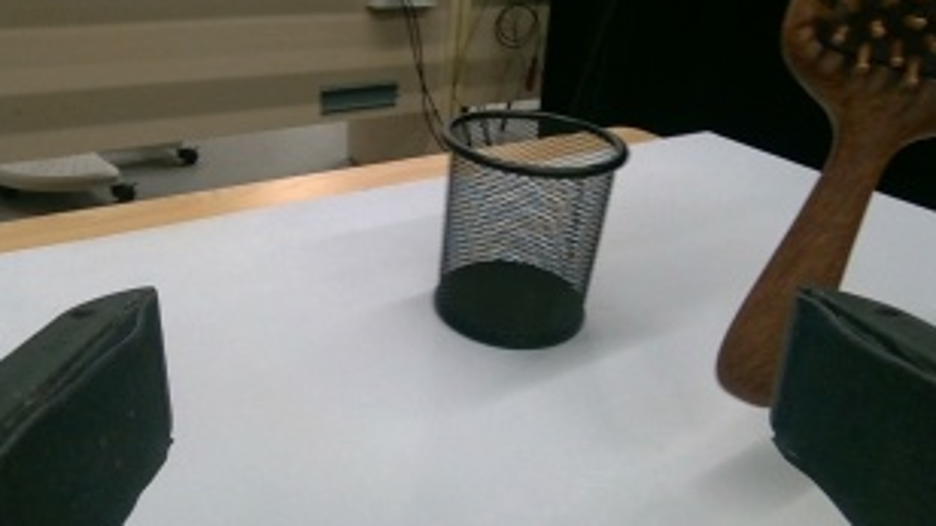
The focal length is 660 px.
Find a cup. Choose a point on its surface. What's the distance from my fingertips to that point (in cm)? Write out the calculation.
Where the fingertips would meet: pixel (455, 317), depth ≈ 11.4 cm
Cup: pixel (527, 229), depth ≈ 30.2 cm
Forward = object depth - fingertip depth = 30.2 - 11.4 = 18.8 cm
Right of the fingertips ≈ 4.9 cm
Down from the fingertips ≈ -2.8 cm
Distance = √(forward² + right² + down²) = √(18.8² + 4.9² + (-2.8)²) = 19.6 cm
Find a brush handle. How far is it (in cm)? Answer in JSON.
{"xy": [819, 241], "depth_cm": 22.7}
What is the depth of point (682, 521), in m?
0.243
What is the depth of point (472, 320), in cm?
33.9
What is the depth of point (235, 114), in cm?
150.5
